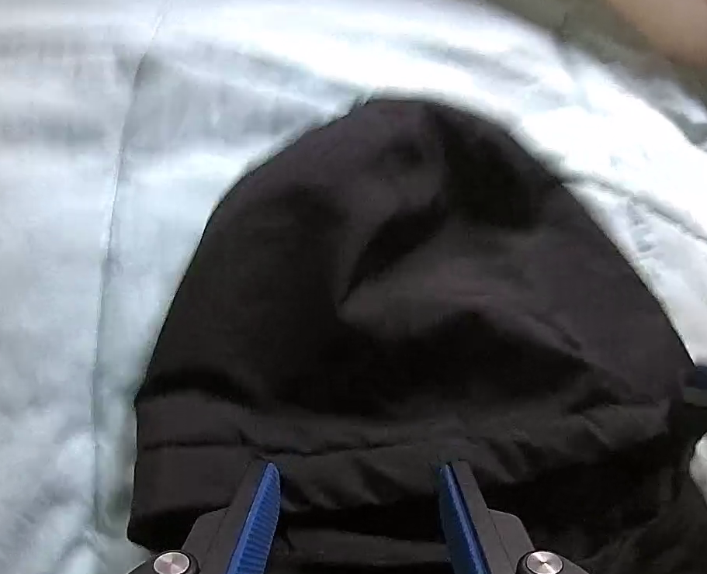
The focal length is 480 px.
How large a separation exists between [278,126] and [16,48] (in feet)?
0.465

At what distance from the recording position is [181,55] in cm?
21.2

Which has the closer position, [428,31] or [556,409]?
[556,409]

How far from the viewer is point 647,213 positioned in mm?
368

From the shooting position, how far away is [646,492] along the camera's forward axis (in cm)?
18.3

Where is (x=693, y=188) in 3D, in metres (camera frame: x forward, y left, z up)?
(0.462, -0.400, 0.132)

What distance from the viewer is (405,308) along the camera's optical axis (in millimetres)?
172

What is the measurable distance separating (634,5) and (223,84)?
2.050ft

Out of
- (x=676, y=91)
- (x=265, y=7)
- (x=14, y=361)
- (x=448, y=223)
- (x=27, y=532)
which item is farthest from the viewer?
(x=676, y=91)

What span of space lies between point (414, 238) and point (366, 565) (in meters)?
0.127

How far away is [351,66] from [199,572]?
267 mm

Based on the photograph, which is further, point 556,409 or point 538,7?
point 538,7

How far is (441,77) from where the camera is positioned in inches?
11.96

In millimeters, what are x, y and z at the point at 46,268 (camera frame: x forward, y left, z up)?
(139, 103, 9)

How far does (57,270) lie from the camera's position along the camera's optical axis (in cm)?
14.1

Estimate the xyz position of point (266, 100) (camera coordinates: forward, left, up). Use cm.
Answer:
(22.2, 4.2, 9.2)

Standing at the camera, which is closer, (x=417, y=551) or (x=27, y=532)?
(x=27, y=532)

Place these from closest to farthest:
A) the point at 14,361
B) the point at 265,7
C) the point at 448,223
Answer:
the point at 14,361
the point at 448,223
the point at 265,7

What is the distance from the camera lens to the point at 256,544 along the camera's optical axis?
85 mm

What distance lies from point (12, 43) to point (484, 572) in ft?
0.903

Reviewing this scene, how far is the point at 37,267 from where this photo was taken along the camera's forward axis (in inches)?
5.40

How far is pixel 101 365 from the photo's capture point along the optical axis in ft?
0.443

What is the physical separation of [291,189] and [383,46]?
0.177 meters
